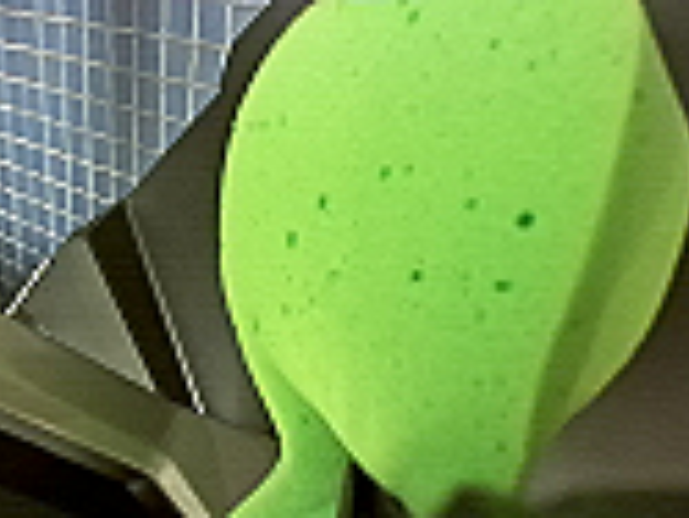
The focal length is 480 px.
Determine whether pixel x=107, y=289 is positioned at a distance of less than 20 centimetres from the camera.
no
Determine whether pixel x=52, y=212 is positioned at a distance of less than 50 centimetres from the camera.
no
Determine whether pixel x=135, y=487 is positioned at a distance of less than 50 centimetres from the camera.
yes
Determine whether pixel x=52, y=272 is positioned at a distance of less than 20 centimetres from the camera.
no
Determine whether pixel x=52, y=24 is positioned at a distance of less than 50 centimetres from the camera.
no
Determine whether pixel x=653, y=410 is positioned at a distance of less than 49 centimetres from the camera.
yes
